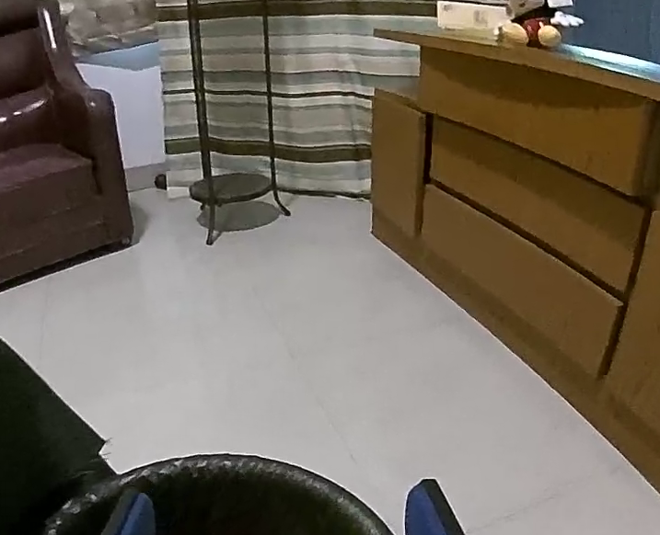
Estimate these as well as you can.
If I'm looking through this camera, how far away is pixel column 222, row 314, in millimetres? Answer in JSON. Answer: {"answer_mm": 1415}
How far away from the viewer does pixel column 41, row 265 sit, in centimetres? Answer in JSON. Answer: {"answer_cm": 161}
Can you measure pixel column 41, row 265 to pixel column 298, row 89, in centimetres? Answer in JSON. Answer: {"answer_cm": 105}
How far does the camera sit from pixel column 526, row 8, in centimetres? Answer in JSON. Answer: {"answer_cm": 115}
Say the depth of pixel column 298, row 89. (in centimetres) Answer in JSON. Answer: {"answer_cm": 195}
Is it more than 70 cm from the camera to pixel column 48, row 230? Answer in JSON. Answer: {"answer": true}
